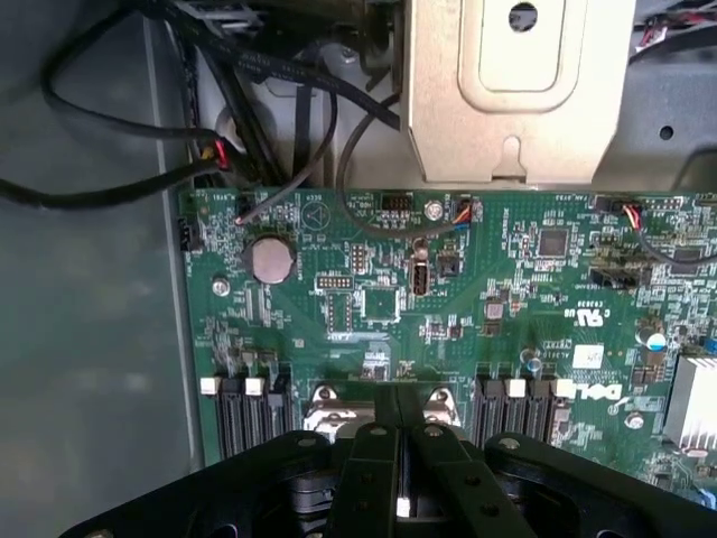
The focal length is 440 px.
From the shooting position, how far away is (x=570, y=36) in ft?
0.310

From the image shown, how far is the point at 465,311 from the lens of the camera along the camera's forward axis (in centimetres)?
19.8

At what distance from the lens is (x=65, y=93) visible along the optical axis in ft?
0.402

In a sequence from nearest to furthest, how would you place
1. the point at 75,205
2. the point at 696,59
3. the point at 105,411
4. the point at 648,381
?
the point at 75,205
the point at 105,411
the point at 696,59
the point at 648,381

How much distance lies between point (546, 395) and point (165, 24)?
8.54 inches

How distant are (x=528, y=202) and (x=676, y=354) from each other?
0.331 ft

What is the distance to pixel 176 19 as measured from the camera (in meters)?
0.135

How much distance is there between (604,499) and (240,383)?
15.1cm

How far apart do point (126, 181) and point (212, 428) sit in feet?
0.417

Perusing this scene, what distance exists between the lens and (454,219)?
0.182 m

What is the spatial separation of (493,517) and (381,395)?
72 millimetres

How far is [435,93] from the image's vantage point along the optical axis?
0.099 m

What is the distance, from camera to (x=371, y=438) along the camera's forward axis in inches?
4.14

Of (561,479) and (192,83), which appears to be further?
(192,83)

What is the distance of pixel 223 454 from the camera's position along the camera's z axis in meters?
0.218

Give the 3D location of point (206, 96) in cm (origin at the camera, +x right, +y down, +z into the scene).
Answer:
(-6.7, -7.9, 19.4)

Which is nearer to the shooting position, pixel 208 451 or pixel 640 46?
pixel 640 46

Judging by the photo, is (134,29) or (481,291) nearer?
(134,29)

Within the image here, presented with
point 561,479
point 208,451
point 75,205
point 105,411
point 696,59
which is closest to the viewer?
point 561,479

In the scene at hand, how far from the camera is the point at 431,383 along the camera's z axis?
0.209m

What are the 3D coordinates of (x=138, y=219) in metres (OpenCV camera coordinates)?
(-0.082, -0.020, 0.163)

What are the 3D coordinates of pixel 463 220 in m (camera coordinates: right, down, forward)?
(0.041, -0.021, 0.173)

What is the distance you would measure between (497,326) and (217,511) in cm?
14.9
